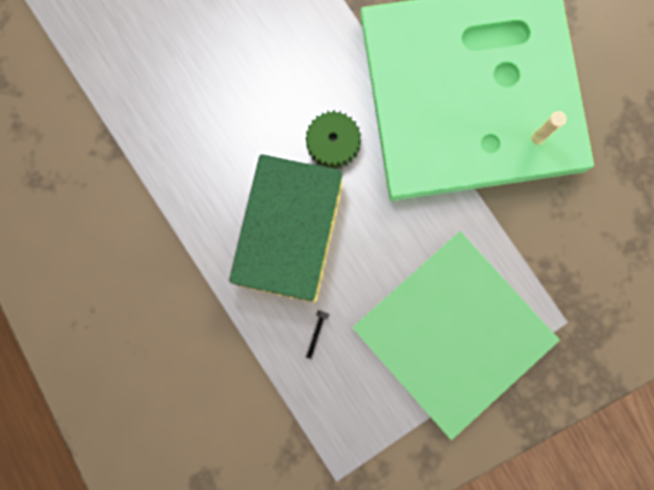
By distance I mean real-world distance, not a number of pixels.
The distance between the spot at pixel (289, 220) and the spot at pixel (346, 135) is 3.1 inches.
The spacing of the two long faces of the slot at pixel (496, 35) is 0.8 inches.
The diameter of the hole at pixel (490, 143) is 0.6 inches.
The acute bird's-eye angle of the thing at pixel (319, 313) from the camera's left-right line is 72°.
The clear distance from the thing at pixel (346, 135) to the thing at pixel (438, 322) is 3.5 inches.
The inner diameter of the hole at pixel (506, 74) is 0.8 inches.
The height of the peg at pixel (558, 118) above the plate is 2.2 inches.
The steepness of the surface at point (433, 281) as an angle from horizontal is 0°.
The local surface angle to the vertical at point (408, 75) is 90°.
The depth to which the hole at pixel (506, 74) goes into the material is 0.3 inches.
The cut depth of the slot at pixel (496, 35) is 0.4 inches.
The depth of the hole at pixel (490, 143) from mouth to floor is 0.2 inches.
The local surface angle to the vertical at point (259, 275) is 90°.
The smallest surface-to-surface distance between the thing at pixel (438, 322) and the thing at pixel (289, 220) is 1.3 inches.
